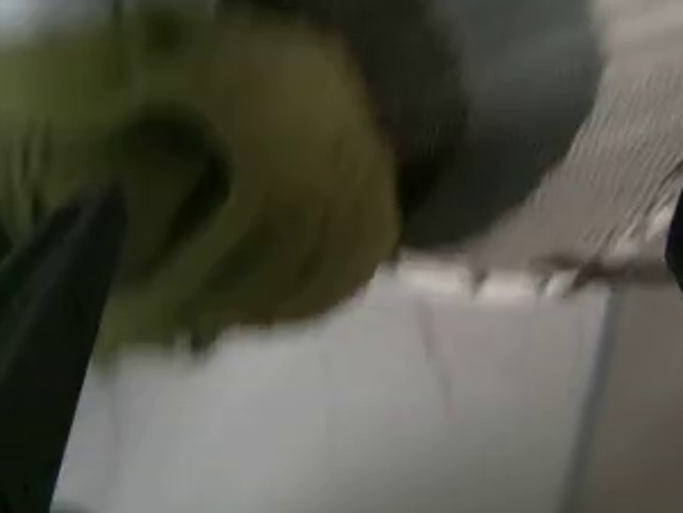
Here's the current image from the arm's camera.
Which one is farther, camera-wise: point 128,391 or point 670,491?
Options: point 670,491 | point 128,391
point 670,491
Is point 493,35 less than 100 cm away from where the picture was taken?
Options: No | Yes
Yes
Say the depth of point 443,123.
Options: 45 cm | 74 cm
74 cm
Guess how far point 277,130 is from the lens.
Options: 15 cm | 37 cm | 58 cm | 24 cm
24 cm
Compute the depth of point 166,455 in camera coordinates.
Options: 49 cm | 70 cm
70 cm
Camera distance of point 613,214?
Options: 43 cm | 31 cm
43 cm
